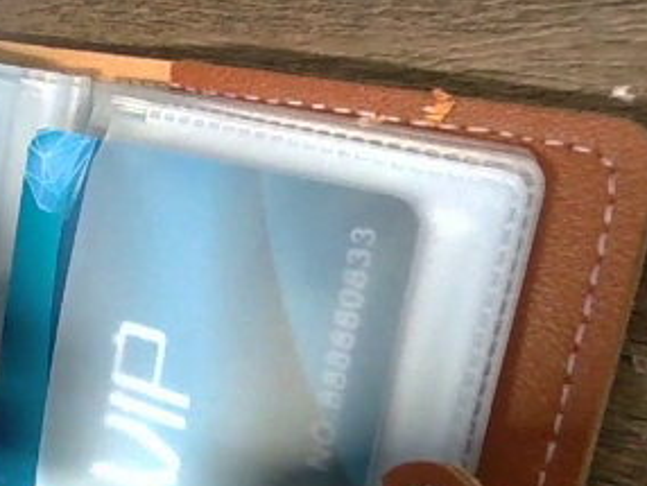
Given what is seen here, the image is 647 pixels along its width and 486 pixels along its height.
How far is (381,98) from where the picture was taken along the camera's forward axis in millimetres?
96

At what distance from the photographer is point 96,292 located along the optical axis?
0.11 m

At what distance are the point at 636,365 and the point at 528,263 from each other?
0.01 metres

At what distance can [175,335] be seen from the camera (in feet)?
0.34

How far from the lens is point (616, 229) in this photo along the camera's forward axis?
83 millimetres

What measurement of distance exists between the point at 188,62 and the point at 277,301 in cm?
3.4

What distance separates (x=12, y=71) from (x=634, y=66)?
0.08 metres

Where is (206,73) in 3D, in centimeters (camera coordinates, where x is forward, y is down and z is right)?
(10.7, -2.1, -1.4)

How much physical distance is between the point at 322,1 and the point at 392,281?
0.122 feet

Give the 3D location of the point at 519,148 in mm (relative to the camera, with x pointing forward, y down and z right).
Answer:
(88, -9, 19)

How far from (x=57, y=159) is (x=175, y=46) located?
0.02m

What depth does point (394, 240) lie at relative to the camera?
0.300 feet

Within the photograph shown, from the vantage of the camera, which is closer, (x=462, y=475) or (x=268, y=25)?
(x=462, y=475)

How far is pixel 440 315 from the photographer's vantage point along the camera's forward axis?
90 mm

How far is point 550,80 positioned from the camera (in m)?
0.09

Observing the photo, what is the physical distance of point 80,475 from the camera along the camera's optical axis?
109 mm

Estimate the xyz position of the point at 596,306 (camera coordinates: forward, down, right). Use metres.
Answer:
(0.084, 0.006, 0.025)

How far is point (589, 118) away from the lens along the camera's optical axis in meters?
0.09

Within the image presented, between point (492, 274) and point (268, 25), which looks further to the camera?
point (268, 25)
